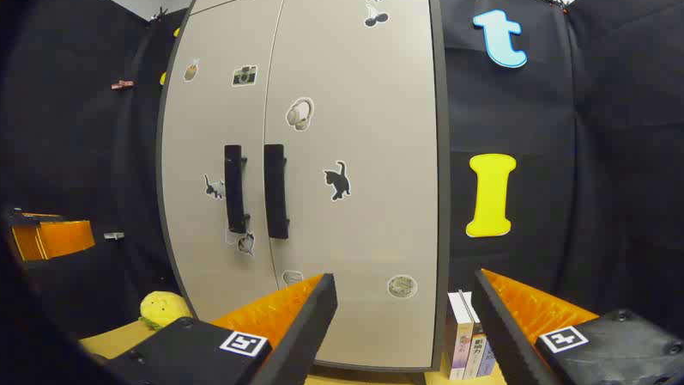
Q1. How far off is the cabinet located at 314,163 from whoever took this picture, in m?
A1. About 0.382 m.

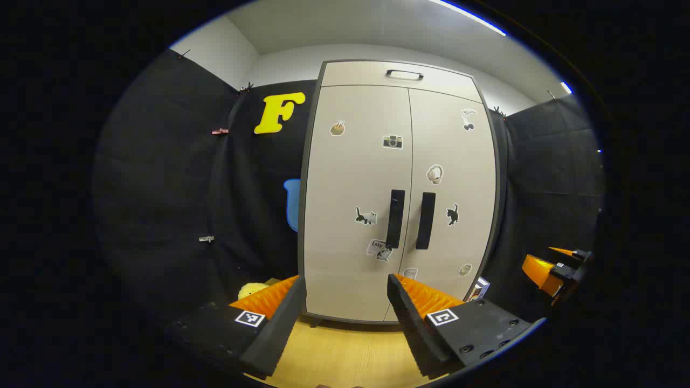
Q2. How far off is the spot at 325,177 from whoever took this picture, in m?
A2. About 0.411 m.

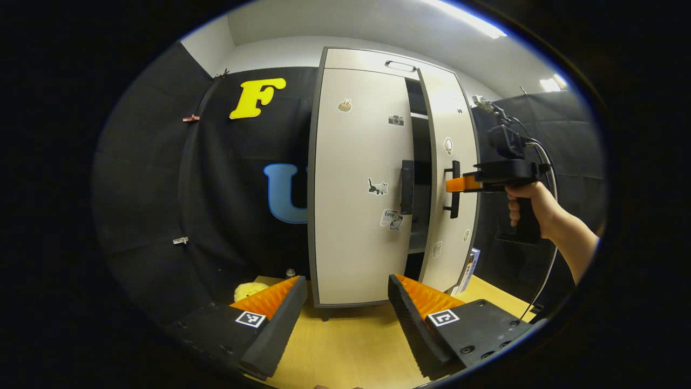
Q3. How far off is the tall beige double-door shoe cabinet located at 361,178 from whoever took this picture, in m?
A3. About 0.412 m.

